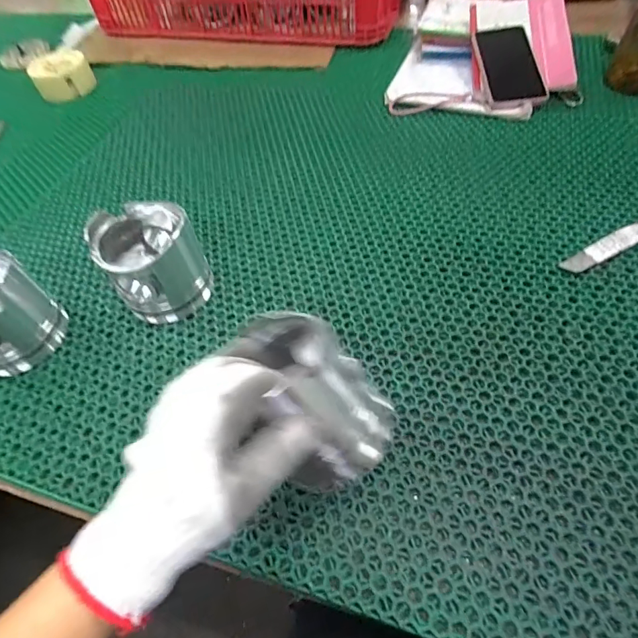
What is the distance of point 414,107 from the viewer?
2.018 feet

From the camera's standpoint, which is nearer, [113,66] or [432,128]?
[432,128]

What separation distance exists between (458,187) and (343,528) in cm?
40.6

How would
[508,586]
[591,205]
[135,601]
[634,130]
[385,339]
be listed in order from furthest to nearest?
[634,130], [591,205], [385,339], [508,586], [135,601]

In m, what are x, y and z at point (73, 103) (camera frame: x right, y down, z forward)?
(-0.421, -0.369, 0.721)

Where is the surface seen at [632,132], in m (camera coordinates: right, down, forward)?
(0.403, -0.239, 0.539)

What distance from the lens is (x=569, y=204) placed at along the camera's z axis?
482 millimetres

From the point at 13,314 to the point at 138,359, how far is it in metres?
0.12

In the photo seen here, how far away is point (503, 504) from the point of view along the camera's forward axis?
1.013 ft

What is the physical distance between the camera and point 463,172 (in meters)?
0.53

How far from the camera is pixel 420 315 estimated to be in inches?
16.15

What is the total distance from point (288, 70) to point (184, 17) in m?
0.25

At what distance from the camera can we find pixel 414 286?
432 millimetres

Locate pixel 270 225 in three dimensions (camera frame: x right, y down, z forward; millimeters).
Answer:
(-57, -111, 502)

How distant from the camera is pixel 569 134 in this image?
1.789ft

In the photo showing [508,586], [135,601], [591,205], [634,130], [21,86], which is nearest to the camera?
[135,601]

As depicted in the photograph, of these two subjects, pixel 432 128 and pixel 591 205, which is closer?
pixel 591 205

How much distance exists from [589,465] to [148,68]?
0.88 meters

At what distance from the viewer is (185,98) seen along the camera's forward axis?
2.272 ft

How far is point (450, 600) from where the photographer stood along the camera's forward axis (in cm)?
27.7

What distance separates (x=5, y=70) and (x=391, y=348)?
94.9cm

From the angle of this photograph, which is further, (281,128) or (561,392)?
(281,128)

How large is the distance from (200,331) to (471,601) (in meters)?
0.31
